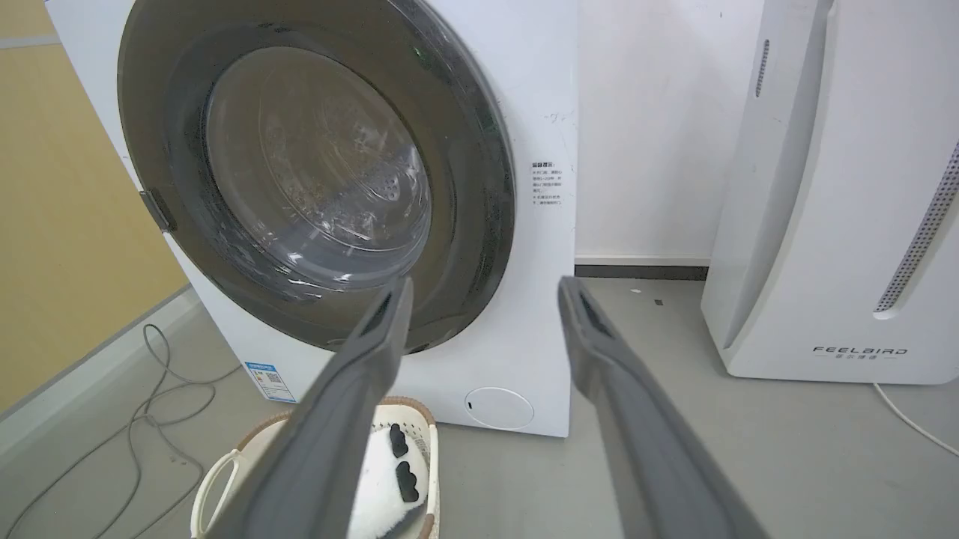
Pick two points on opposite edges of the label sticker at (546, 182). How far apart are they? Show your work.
Real span ≈ 4.4 cm
Edge pixels: (546, 162), (548, 205)
Span in pixels = √((548 - 546)² + (205 - 162)²) = 43 px
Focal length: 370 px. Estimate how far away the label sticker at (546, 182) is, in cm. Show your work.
Depth = focal length · real span / span in pixels = 370 · 4.4 / 43 = 37.9 cm
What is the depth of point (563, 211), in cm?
38.9
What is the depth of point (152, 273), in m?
1.023
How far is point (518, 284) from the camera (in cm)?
45.3
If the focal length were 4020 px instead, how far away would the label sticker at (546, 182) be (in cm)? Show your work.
Depth = focal length · real span / span in pixels = 4020 · 4.4 / 43 = 411.3 cm
